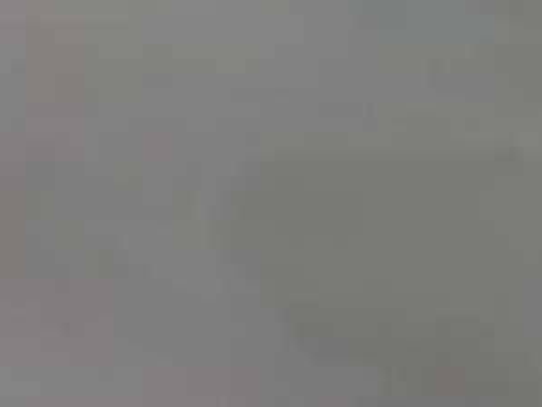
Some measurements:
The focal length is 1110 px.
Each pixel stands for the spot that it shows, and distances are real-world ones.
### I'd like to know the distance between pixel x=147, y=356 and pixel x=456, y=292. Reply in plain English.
From pixel x=147, y=356 to pixel x=456, y=292 it is 0.074 m.

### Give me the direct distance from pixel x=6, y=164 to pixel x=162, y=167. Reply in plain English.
The distance separating pixel x=6, y=164 and pixel x=162, y=167 is roughly 0.039 m.

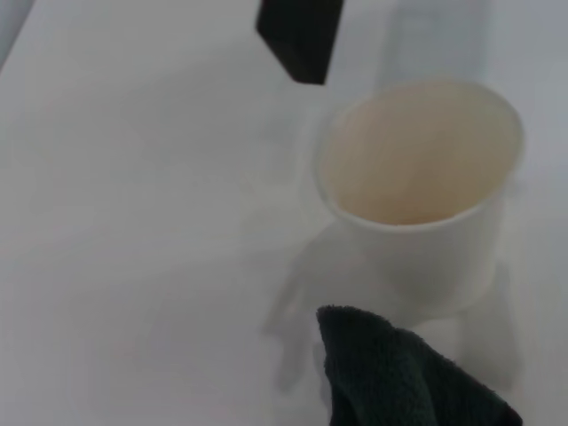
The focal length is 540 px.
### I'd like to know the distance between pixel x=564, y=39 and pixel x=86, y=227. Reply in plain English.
From pixel x=564, y=39 to pixel x=86, y=227 it is 0.306 m.

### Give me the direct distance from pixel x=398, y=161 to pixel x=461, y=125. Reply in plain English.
The distance separating pixel x=398, y=161 and pixel x=461, y=125 is roughly 0.031 m.

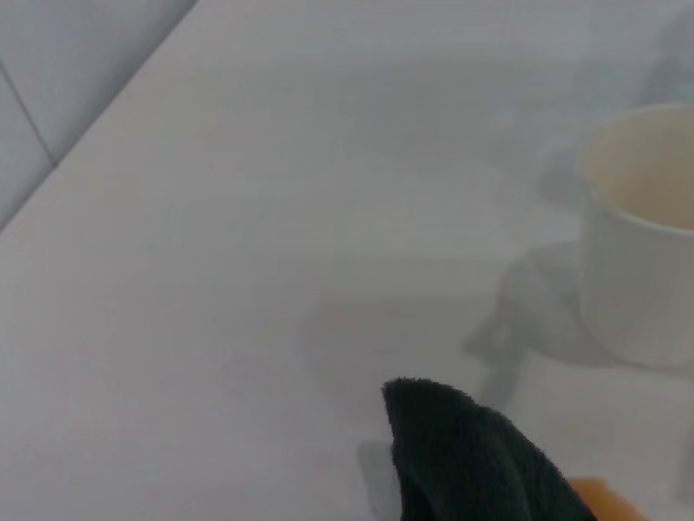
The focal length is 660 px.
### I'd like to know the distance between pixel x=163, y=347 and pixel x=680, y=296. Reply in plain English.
From pixel x=163, y=347 to pixel x=680, y=296 it is 0.211 m.

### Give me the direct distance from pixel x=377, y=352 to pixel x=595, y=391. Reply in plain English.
The distance separating pixel x=377, y=352 and pixel x=595, y=391 is roughly 0.087 m.

